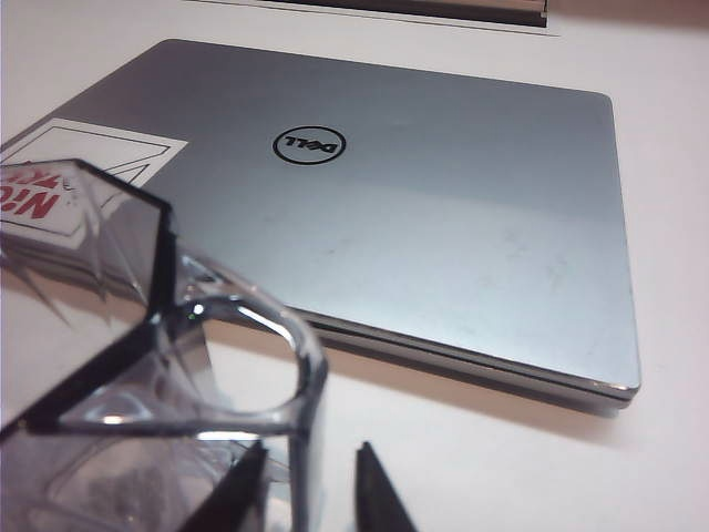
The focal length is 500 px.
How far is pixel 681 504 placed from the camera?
161mm

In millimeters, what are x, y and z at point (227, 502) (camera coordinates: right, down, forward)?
(-21, 38, 80)

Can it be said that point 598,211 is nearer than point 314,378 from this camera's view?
No

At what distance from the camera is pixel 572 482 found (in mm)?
166

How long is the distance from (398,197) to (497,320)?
0.082 metres

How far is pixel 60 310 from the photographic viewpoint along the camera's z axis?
0.216 meters

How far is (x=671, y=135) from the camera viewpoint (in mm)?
327

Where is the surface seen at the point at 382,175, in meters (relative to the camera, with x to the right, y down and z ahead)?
(0.011, -0.045, 0.256)

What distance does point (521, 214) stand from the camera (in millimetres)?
234

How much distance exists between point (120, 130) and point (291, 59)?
0.438 ft

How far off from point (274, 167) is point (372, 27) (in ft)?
0.903

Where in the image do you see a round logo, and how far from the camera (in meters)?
[309, 144], 0.277 meters

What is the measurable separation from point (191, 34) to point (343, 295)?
0.364 metres

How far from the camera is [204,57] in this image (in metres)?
0.360

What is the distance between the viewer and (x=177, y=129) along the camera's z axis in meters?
0.287

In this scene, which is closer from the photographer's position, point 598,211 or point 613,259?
point 613,259

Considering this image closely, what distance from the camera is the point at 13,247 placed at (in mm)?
227

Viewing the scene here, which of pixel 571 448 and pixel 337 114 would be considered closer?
pixel 571 448
